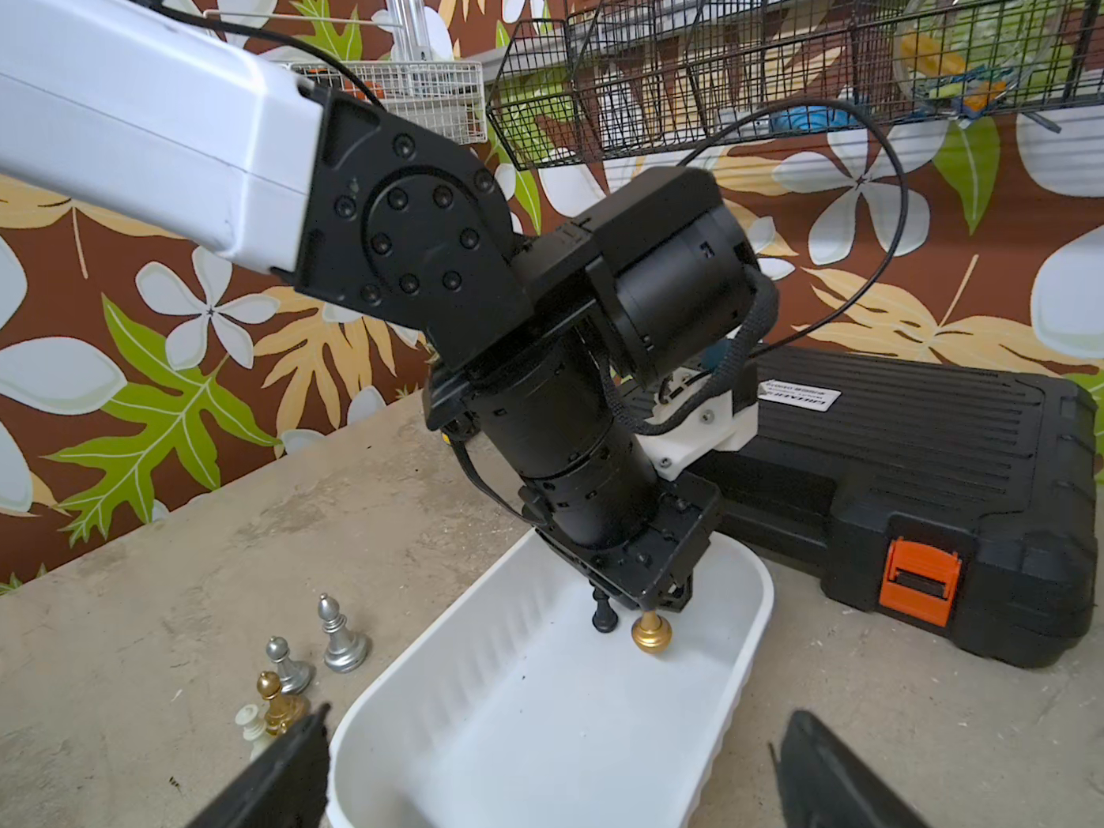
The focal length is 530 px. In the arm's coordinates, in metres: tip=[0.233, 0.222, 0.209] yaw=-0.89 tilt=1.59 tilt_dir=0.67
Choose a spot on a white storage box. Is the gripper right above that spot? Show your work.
White storage box: pixel (535, 755)
Where the gripper would land: below the image
Error right in the image ≈ -0.034 m
Error up in the image ≈ 0.139 m
Image right, in the arm's axes = (cos(yaw), sin(yaw)) = (cos(-0.89), sin(-0.89)) = (0.629, -0.777)
Image up, in the arm's axes = (-sin(yaw), cos(yaw)) = (0.777, 0.629)
Move = error right * image right + error up * image up = -0.034 * (0.629, -0.777) + 0.139 * (0.777, 0.629) = (0.087, 0.114) m
Goal = tip + move = (0.233, 0.222) + (0.087, 0.114) = (0.320, 0.336) m
Length of the move = sqrt(0.087^2 + 0.114^2) = 0.143 m
Lined up (within 0.02 m)? 0.143 >= 0.02, so no
